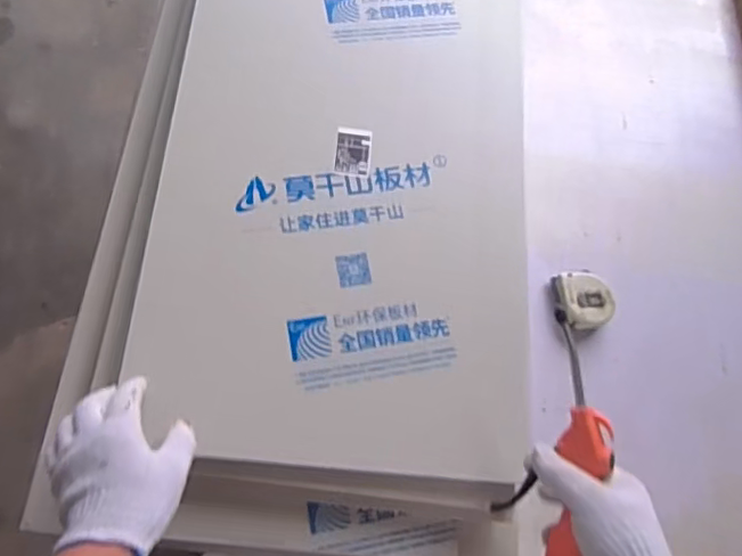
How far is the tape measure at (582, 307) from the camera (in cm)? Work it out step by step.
Edges: (551, 303), (615, 303)
Actual size ≈ 7.7 cm
Size in pixels = 615 - 551 = 64 px
Focal length ≈ 650 px
Distance = focal length × actual size / size in pixels = 650 × 7.7 / 64 = 78.2 cm
